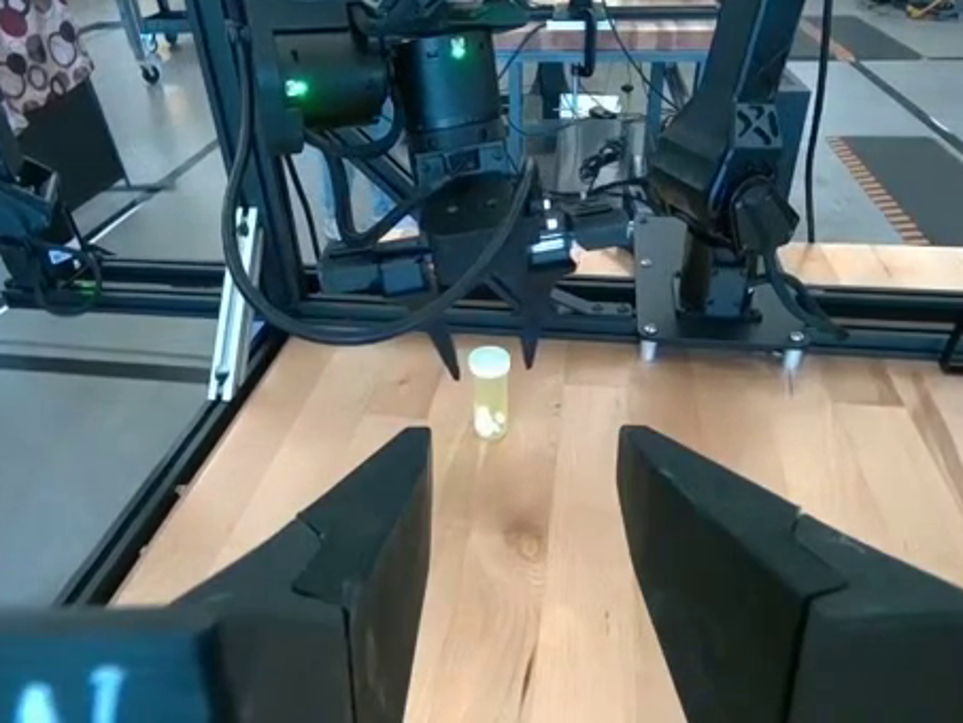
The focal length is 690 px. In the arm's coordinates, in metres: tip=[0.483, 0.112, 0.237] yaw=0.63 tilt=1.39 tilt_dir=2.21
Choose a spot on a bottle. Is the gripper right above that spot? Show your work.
Bottle: pixel (490, 392)
Going straight down, the gripper lands: below the picture
Error right in the picture ≈ -0.012 m
Error up in the picture ≈ 0.286 m
Picture right, in the arm's axes = (cos(yaw), sin(yaw)) = (cos(0.63), sin(0.63)) = (0.808, 0.589)
Picture up, in the arm's axes = (-sin(yaw), cos(yaw)) = (-0.589, 0.808)
Move = error right × picture right + error up × picture up = -0.012 × (0.808, 0.589) + 0.286 × (-0.589, 0.808) = (-0.178, 0.224) m
Goal = tip + move = (0.483, 0.112) + (-0.178, 0.224) = (0.305, 0.336) m
Length of the move = √((-0.178)² + 0.224²) = 0.286 m
Lined up (within 0.02 m)? 0.286 ≥ 0.02, so no
